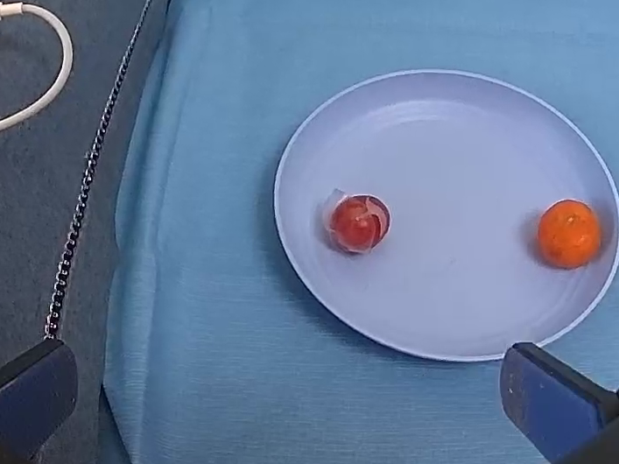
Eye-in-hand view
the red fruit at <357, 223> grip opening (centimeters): 3.3
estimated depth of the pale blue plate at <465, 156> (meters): 0.395
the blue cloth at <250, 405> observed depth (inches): 12.2
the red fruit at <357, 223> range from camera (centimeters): 34.7
